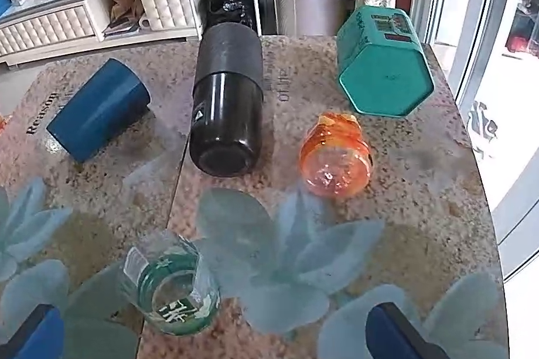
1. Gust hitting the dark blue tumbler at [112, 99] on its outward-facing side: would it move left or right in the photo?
right
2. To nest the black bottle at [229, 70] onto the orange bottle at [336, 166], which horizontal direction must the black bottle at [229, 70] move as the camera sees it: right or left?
right
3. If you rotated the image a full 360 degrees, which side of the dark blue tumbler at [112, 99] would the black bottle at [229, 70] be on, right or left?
right
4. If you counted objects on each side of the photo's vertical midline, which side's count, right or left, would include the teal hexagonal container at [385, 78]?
right
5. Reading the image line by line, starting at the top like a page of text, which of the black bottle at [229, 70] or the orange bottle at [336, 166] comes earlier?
the black bottle
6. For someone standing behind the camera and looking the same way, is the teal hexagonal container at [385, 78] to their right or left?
right
